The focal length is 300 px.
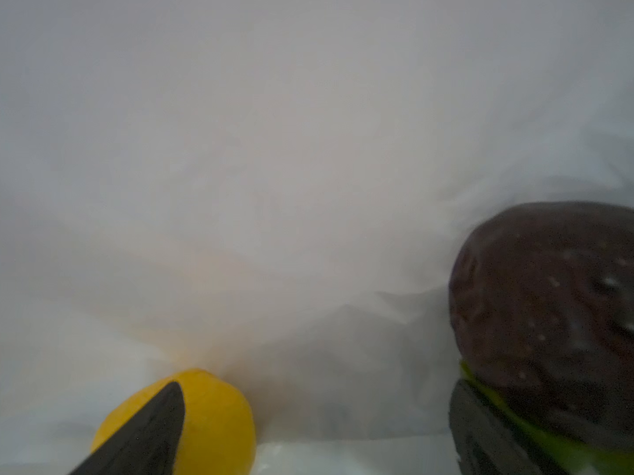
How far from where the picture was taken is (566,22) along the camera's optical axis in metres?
0.137

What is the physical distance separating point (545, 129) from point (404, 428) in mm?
132

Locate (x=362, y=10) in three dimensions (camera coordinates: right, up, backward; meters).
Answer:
(0.030, 0.138, -0.187)

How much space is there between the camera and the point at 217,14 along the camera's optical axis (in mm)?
215

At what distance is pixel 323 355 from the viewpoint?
134 mm

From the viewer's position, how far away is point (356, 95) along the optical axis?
0.587 feet

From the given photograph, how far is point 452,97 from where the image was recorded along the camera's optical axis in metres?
0.152

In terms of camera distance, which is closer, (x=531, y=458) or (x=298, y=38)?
(x=531, y=458)

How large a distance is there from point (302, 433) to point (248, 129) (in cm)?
17.1

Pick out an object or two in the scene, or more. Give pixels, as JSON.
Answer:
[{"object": "yellow fruit", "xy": [217, 418]}, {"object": "dark maroon fruit", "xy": [587, 323]}]

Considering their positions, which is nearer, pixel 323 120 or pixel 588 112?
pixel 588 112

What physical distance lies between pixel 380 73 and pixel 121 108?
0.655 ft

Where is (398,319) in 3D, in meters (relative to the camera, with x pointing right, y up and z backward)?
(0.035, -0.033, -0.126)

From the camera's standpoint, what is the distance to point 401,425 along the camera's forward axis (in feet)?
0.382

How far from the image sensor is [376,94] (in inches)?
6.88

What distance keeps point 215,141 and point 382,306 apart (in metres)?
0.156

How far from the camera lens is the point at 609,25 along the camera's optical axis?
0.423ft

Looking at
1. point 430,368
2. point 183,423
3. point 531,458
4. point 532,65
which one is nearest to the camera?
point 531,458
